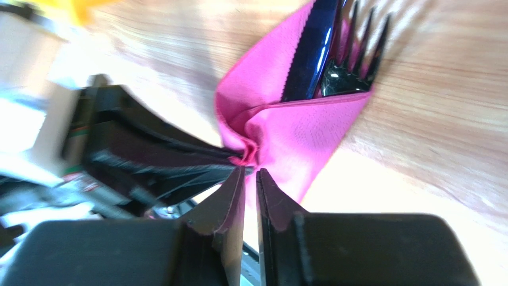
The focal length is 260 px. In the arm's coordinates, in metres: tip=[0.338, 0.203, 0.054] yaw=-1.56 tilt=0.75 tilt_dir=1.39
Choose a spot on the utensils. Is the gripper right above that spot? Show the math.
Utensils: at (313, 51)
Going straight down, the gripper lands at: (286, 140)
Gap right in the picture ≈ 0.010 m
Gap up in the picture ≈ 0.062 m
Picture right, in the arm's axes = (cos(yaw), sin(yaw)) = (cos(-1.56), sin(-1.56)) = (0.011, -1.000)
Picture up, in the arm's axes = (-sin(yaw), cos(yaw)) = (1.000, 0.011)
Move = gap right × picture right + gap up × picture up = 0.010 × (0.011, -1.000) + 0.062 × (1.000, 0.011) = (0.062, -0.009) m
Goal = tip + move = (0.338, 0.203) + (0.062, -0.009) = (0.400, 0.194) m
Length of the move = √(0.062² + (-0.009)²) = 0.063 m
Lined up (within 0.02 m)? 0.063 ≥ 0.02, so no
